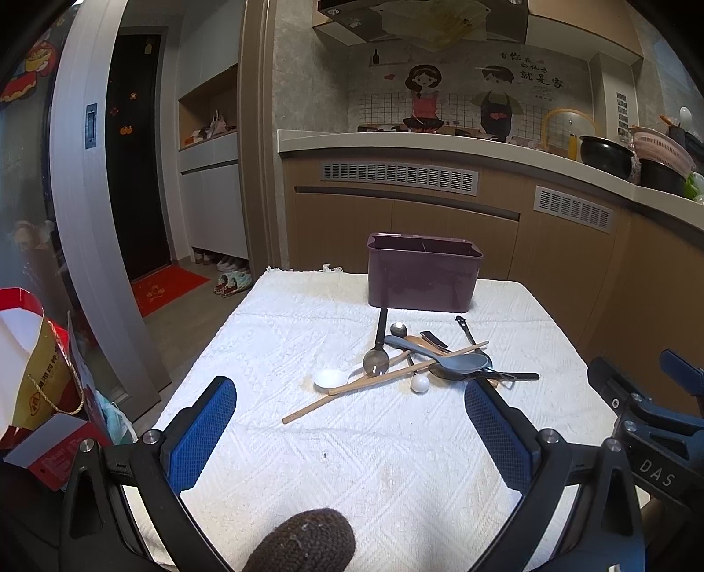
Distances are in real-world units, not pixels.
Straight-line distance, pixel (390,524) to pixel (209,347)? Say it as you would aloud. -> Thirty-four centimetres
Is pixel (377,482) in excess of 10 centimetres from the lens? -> Yes
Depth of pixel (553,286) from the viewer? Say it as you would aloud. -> Seventy-four centimetres
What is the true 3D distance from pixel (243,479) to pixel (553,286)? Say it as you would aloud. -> Ninety-nine centimetres
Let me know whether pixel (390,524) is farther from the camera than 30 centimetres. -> No
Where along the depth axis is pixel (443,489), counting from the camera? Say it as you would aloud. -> Nineteen centimetres
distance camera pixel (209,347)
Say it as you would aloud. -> Thirty-seven centimetres
